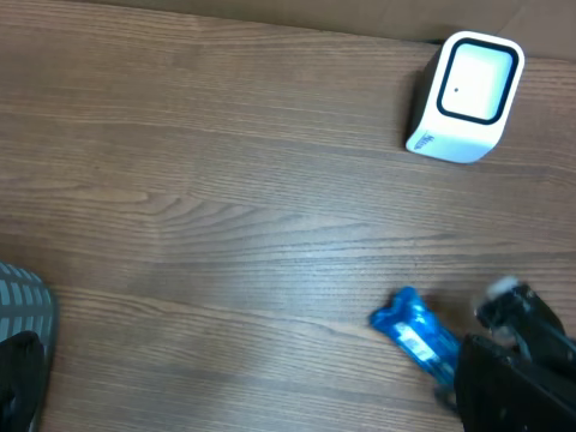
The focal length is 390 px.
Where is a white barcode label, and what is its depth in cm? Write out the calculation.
Position in the image: (408, 337)
Edges: (395, 324), (429, 359)
Size in pixels = sqrt((429 - 395)^2 + (359 - 324)^2) = 49 px
Real size ≈ 5.1 cm
Depth = focal length * real size / size in pixels = 390 * 5.1 / 49 = 40.6 cm
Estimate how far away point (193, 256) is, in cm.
45.9
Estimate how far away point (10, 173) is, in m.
0.479
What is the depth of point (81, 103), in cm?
49.7
